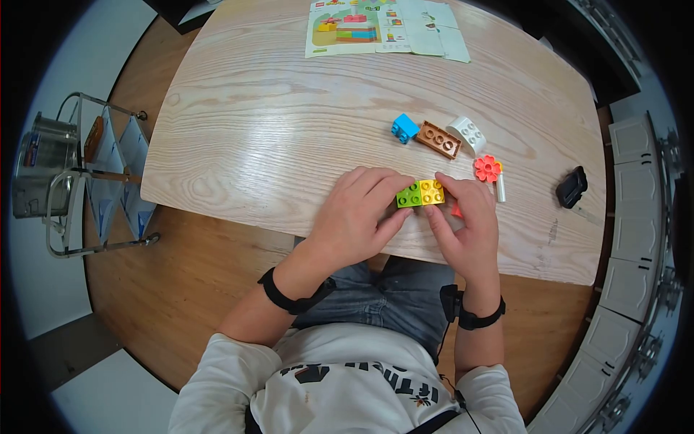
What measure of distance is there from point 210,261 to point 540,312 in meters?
2.10

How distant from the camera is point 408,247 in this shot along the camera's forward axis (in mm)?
301

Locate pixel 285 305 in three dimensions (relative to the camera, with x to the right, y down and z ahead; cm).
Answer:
(-8.6, 10.0, 27.6)

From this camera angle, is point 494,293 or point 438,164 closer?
point 494,293

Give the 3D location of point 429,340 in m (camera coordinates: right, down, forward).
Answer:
(0.171, 0.241, 0.419)

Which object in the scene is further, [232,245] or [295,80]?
[232,245]

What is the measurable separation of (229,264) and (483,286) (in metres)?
1.22

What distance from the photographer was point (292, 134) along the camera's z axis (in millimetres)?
300

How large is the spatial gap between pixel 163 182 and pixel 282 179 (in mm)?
273

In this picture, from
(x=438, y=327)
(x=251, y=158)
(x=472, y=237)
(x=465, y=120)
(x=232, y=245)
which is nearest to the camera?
(x=472, y=237)

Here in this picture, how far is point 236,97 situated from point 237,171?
13.9 cm

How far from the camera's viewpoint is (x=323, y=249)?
0.833 ft

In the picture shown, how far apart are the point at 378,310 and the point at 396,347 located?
12.3cm

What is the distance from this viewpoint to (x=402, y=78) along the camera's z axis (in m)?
0.28

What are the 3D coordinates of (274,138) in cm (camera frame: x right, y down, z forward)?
(-11.3, -13.7, 30.1)

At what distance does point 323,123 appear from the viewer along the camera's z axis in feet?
0.97

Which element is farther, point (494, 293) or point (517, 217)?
point (517, 217)

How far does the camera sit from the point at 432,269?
468mm

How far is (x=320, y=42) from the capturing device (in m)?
0.28

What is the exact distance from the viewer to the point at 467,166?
0.952 ft

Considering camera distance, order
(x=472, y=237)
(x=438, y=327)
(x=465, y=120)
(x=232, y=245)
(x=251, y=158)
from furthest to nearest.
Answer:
(x=232, y=245)
(x=438, y=327)
(x=251, y=158)
(x=465, y=120)
(x=472, y=237)

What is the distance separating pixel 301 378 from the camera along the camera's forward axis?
0.22 m

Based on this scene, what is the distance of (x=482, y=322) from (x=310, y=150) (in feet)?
1.18
